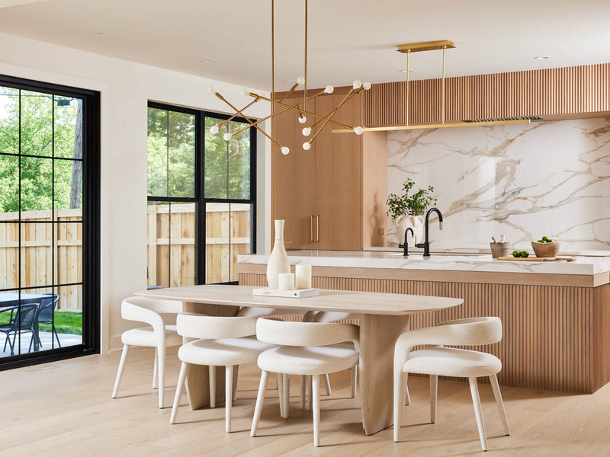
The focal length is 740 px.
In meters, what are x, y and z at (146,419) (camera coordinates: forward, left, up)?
(4.01, 0.86, -1.04)

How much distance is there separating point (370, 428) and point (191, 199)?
3.83m

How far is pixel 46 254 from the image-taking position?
5.77 m

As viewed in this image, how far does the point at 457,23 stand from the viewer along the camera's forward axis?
5019mm

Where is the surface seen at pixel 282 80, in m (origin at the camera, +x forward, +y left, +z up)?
(7.11, 0.22, 1.43)

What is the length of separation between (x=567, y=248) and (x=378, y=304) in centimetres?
371

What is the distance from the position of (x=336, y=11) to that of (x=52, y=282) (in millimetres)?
3034

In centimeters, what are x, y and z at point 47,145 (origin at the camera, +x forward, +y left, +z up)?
(577, 201, 65)

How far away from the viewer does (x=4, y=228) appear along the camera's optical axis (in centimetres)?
543

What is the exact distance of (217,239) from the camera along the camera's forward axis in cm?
738

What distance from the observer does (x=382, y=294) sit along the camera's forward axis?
427 cm

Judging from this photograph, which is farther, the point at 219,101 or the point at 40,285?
the point at 219,101

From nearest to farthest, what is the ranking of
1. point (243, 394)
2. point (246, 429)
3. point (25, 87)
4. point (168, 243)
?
point (246, 429) → point (243, 394) → point (25, 87) → point (168, 243)

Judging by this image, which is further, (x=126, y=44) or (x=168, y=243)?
(x=168, y=243)

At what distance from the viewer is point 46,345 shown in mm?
5771

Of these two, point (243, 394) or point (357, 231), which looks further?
point (357, 231)

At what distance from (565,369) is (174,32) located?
3.50 m

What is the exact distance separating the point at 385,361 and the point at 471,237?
12.5 feet

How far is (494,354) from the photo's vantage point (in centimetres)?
493

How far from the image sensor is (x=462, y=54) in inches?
235

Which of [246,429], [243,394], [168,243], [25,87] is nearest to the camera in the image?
[246,429]

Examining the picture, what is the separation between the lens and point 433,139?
754 cm

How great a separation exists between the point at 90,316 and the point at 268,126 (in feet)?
9.28
